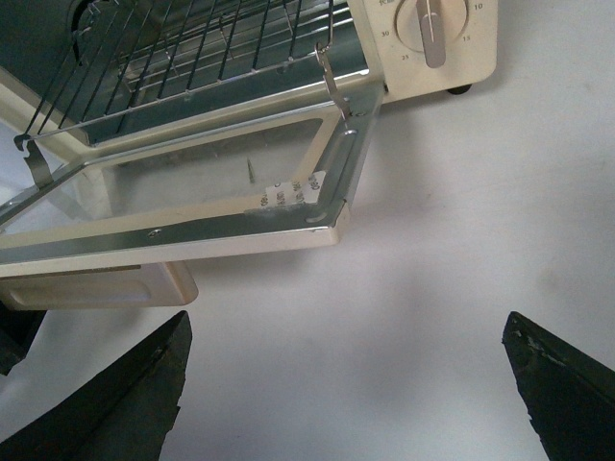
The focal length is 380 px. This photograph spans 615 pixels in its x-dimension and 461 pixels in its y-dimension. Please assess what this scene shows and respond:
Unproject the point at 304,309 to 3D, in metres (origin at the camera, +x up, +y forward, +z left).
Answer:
(-0.045, 0.229, 0.002)

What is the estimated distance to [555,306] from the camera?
7.14 inches

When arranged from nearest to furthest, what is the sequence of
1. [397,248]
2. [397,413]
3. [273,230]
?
[273,230] < [397,413] < [397,248]

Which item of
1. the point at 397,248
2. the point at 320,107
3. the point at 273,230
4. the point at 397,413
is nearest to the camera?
the point at 273,230

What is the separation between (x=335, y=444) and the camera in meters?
0.189

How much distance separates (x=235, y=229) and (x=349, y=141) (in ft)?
0.243

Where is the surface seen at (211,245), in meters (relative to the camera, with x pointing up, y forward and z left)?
(-0.004, 0.140, 0.035)

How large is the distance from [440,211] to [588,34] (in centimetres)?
15.6

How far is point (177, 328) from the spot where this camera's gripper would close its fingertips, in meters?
0.040

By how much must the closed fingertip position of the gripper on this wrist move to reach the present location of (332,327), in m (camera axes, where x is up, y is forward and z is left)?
(-0.030, 0.117, -0.006)

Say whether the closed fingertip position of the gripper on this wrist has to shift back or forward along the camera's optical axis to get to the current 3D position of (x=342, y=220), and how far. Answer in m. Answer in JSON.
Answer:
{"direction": "forward", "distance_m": 0.030}

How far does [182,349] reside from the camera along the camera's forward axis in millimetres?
94

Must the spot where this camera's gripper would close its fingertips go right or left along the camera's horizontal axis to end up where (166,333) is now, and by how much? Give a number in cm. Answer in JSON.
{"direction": "left", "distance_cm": 4.0}

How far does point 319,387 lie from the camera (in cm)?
20.5

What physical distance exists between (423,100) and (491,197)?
93 mm

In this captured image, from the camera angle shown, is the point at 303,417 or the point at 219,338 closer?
the point at 303,417

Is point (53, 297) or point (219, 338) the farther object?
point (219, 338)

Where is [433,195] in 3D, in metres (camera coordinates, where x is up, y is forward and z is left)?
(0.024, 0.232, -0.077)

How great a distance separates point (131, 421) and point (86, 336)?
0.845 feet

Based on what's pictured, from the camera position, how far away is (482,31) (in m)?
0.198

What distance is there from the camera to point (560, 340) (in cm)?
8.5

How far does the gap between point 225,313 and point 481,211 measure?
0.554ft

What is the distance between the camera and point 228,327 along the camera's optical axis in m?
0.243

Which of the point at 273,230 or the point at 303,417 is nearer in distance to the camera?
the point at 273,230

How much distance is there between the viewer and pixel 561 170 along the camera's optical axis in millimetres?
211

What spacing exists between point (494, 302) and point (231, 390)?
0.154 m

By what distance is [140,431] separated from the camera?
7.5 centimetres
